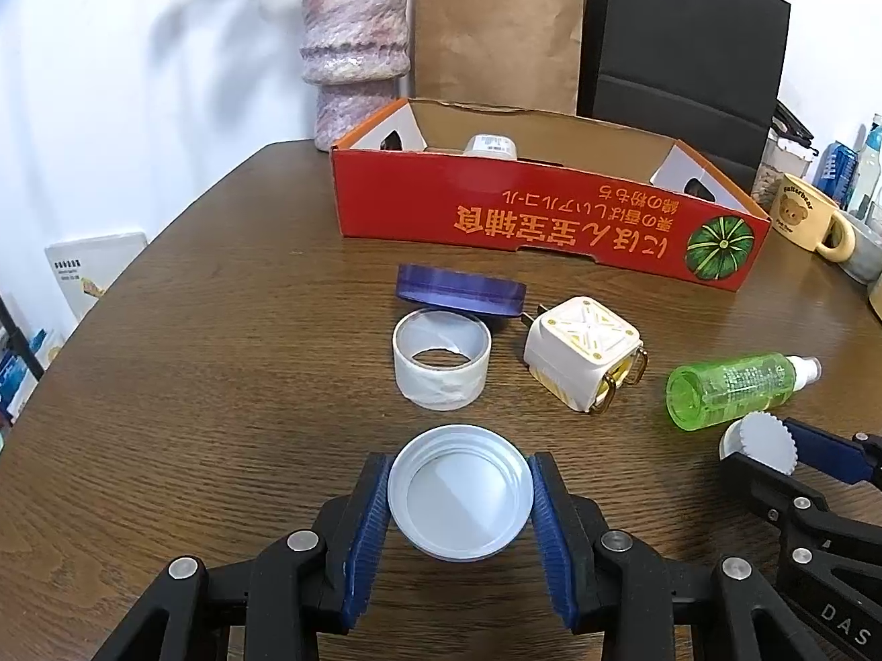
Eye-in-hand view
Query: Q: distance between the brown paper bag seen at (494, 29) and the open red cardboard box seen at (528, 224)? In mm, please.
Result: 307
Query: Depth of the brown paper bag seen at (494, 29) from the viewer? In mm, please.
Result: 370
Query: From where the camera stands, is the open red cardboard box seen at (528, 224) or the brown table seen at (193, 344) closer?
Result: brown table
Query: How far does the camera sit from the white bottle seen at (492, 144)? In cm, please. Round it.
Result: 27
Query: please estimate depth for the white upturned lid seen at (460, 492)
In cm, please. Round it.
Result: 11
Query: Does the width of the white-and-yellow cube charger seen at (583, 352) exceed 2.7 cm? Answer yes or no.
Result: yes
